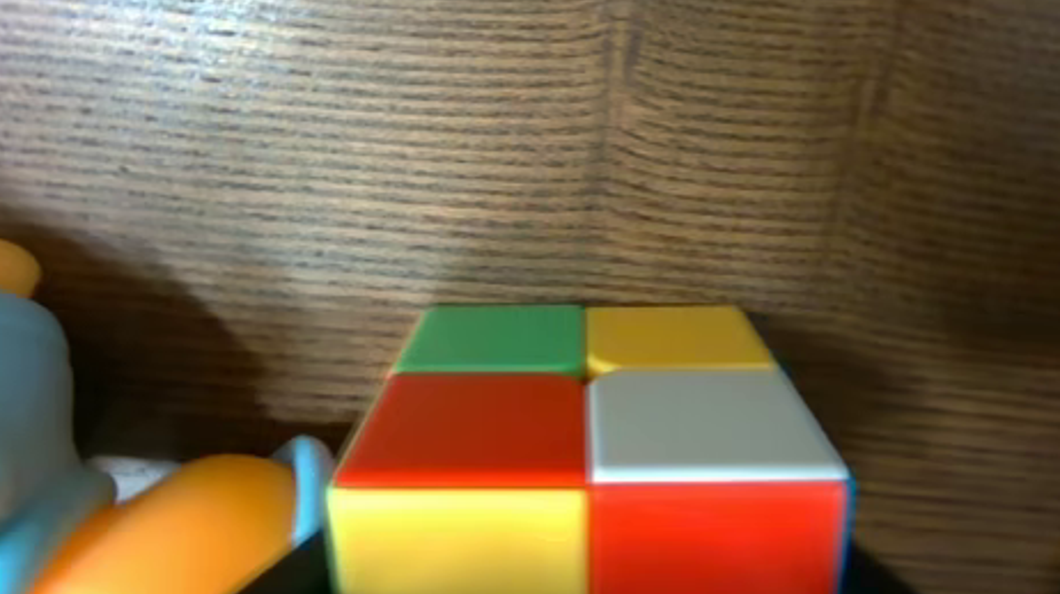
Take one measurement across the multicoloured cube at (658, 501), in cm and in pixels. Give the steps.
Actual span ≈ 5.0 cm
Edge pixels: (329, 501), (850, 501)
Span in pixels = 850 - 329 = 521 px
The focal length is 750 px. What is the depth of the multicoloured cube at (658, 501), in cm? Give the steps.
Distance = focal length * actual span / span in pixels = 750 * 5.0 / 521 = 7.2 cm
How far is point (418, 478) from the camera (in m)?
0.071
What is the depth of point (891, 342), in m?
0.121
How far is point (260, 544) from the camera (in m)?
0.097
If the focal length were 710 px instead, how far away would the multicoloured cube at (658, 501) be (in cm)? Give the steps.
Distance = focal length * actual span / span in pixels = 710 * 5.0 / 521 = 6.8 cm
